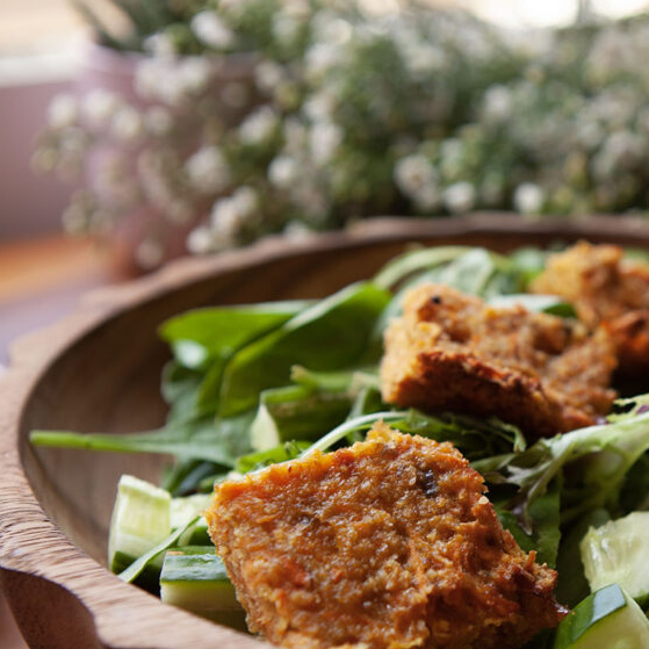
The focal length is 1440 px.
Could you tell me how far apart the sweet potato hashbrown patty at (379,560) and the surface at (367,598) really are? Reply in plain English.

Straight-line distance, the sweet potato hashbrown patty at (379,560) to the surface at (367,598): 0.9 cm.

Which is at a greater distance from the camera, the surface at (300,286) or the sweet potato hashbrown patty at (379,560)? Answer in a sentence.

Measured from the camera, the farther of the surface at (300,286) and the sweet potato hashbrown patty at (379,560) is the surface at (300,286).

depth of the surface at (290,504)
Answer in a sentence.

In camera coordinates, the surface at (290,504) has a depth of 26.1 cm.

